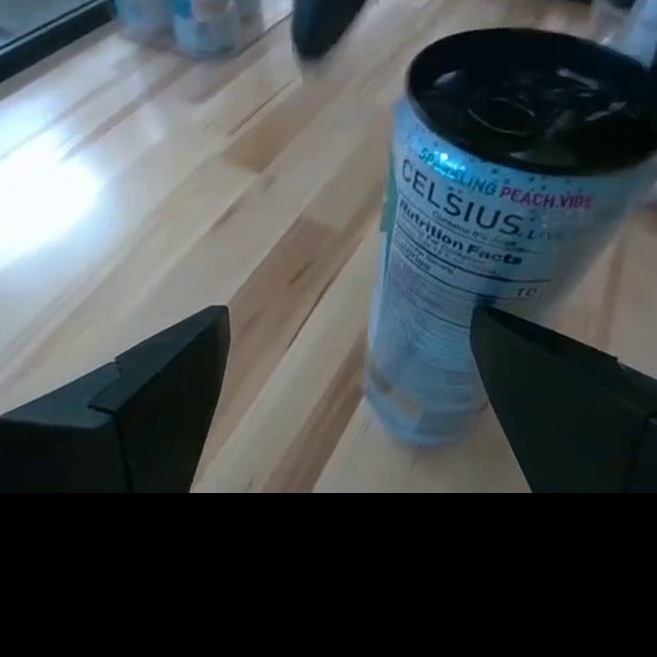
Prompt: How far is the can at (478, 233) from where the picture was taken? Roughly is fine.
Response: It's roughly 97 mm from the lens.

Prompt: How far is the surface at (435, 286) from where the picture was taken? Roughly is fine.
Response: I'd estimate 116 mm.

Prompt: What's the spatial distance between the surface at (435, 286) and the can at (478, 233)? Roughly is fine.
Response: Approximately 23 mm.

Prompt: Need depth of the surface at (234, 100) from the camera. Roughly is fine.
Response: Approximately 366 mm.

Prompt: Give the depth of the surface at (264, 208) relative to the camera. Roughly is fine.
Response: Looks like 289 mm.

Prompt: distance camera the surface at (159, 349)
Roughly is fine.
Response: About 78 mm from the camera.

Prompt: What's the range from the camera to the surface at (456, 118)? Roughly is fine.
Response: 94 mm, roughly.

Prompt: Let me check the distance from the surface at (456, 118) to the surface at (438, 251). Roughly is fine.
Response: It's about 31 mm.

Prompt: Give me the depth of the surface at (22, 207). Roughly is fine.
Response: Around 294 mm.

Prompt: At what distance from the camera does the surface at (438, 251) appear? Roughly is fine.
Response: Somewhere near 107 mm.

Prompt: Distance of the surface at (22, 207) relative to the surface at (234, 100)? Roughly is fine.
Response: They're about 176 mm apart.

